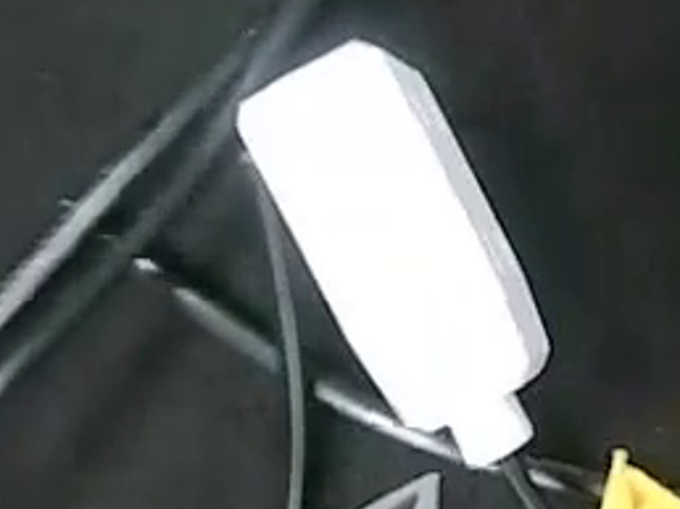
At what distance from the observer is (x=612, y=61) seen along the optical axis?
17.5cm

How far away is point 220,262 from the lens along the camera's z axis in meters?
0.18

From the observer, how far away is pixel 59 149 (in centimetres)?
18.7

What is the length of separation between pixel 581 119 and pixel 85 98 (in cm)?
7.3

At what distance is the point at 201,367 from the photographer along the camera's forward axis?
0.601 feet

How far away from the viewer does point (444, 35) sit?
0.18m

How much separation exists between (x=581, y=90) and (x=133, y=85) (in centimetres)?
6.6

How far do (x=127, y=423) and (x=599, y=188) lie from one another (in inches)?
3.10

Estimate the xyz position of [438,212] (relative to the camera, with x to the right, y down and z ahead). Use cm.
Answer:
(1.3, -0.5, 15.4)

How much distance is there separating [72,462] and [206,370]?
24 millimetres

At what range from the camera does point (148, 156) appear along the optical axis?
0.18 m

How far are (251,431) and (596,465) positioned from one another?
0.170 feet

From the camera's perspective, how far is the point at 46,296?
18.6 cm

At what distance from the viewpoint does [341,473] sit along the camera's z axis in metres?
0.18

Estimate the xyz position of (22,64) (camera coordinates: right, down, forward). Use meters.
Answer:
(-0.046, -0.028, 0.188)

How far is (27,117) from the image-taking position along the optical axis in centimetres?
18.8

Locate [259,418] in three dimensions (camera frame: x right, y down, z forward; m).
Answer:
(-0.012, 0.024, 0.182)
